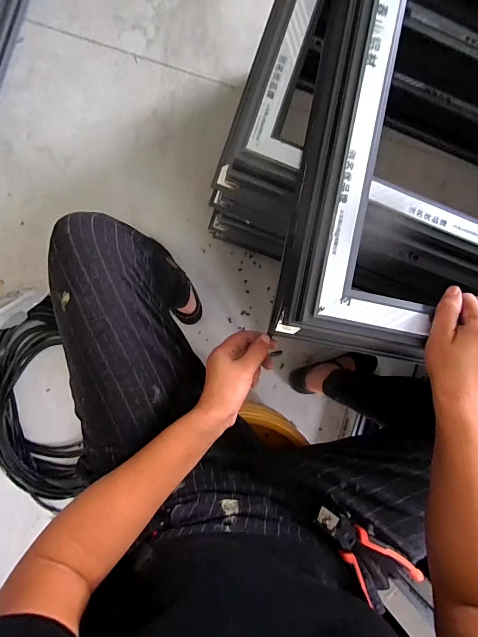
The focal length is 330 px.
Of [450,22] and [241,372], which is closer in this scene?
[241,372]

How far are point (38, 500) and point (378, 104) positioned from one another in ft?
3.487

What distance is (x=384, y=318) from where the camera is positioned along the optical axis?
1.229 feet

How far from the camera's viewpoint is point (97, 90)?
86.2 cm

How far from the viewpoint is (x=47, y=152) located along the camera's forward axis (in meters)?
0.846

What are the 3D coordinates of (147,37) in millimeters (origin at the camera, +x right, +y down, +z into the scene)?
(-240, -735, 864)

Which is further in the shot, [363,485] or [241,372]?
[363,485]

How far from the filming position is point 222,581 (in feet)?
0.918

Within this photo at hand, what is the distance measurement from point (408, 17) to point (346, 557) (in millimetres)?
896

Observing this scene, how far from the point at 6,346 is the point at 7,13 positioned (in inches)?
31.57

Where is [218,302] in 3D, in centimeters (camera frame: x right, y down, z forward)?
(-5.7, -4.3, 90.5)

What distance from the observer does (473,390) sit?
358mm

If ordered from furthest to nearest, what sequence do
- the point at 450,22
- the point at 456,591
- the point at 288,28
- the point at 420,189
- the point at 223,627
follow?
the point at 420,189 > the point at 450,22 > the point at 288,28 > the point at 456,591 > the point at 223,627

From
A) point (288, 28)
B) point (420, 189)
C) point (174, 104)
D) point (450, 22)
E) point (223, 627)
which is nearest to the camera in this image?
point (223, 627)

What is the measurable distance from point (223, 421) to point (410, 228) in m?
0.382

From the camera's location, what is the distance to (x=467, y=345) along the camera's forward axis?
1.139ft

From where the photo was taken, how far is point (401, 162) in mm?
953

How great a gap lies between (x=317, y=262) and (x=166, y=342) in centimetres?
20.9

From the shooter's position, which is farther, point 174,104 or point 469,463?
point 174,104

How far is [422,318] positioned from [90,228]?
0.396 m

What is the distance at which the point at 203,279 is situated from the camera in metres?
0.901

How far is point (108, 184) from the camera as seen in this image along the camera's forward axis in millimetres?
871

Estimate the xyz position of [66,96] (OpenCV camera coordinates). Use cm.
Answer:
(-44.6, -57.3, 85.3)
